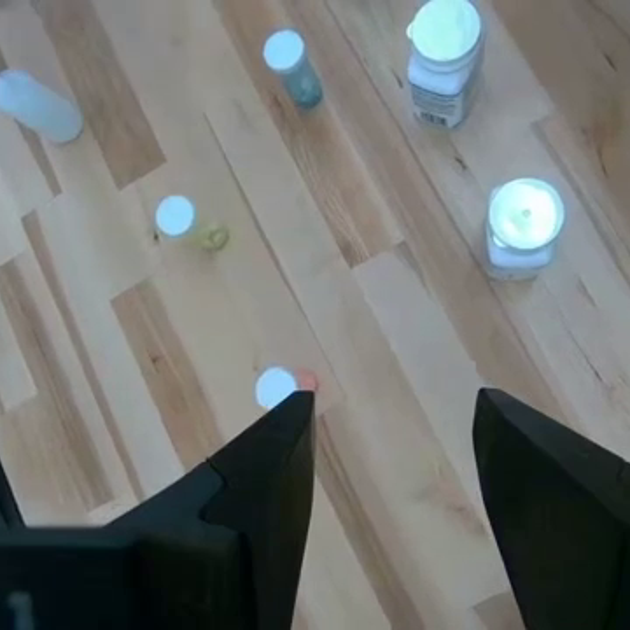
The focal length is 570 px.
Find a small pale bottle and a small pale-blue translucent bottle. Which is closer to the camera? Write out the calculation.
Small pale bottle: pixel (42, 111), depth ≈ 42.1 cm
Small pale-blue translucent bottle: pixel (284, 53), depth ≈ 36.1 cm
Compare the depths: 36.1 < 42.1
Answer: small pale-blue translucent bottle
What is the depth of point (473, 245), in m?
0.390
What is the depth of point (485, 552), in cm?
37.3
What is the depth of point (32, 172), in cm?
46.6
